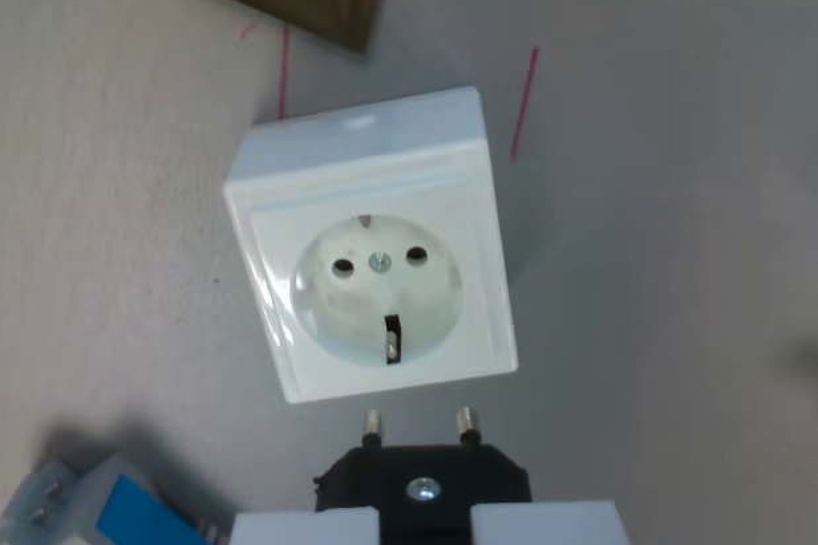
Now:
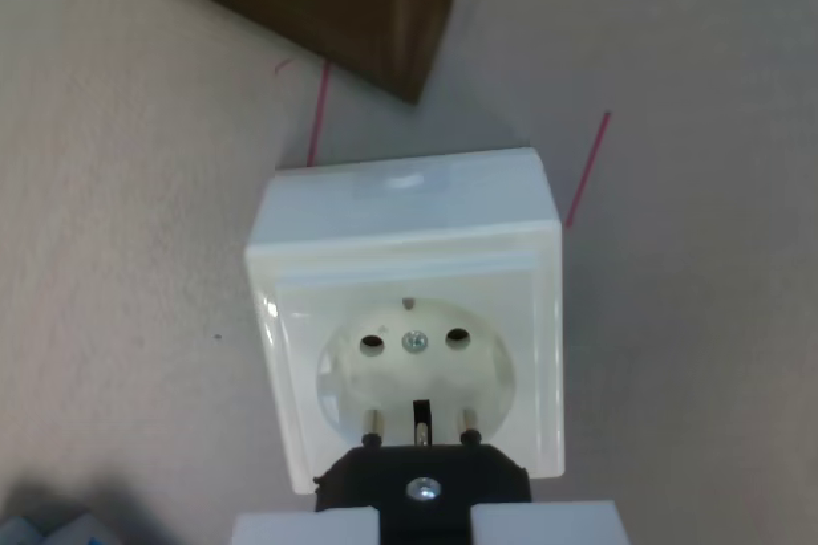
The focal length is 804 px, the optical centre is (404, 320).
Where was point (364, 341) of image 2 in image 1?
[336, 265]
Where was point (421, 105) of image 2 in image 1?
[370, 53]
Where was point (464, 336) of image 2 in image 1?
[422, 254]
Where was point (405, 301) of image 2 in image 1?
[361, 218]
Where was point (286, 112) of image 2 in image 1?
[255, 72]
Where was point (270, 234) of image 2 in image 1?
[243, 172]
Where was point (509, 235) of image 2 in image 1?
[444, 154]
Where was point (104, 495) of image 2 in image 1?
[129, 434]
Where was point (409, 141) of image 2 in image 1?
[366, 89]
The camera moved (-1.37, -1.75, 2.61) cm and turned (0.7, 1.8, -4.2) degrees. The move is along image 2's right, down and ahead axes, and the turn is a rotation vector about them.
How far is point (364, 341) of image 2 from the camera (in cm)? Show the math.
In image 1: (336, 265)
Lens distortion: small
Without the rotation = (336, 265) rotated by (-0.7, -1.8, 4.2) degrees = (314, 269)
Disparity in y = 269 - 341 = -72 px
Pixels from centre = 269 - 320 = -51 px
Depth = (focal length × move down - pixels from centre × move ahead) / disparity = (804 × (-1.75) - (-51) × 2.61) / (-72) = (-1407 - (-133.11)) / (-72) = -1273.89 / (-72) = 17.7 cm
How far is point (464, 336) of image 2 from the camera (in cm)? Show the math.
In image 1: (422, 254)
Lens distortion: small
Without the rotation = (422, 254) rotated by (-0.7, -1.8, 4.2) degrees = (401, 264)
Disparity in y = 264 - 336 = -72 px
Pixels from centre = 264 - 320 = -56 px
Depth = (focal length × move down - pixels from centre × move ahead) / disparity = (804 × (-1.75) - (-56) × 2.61) / (-72) = (-1407 - (-146.16)) / (-72) = -1260.84 / (-72) = 17.5 cm
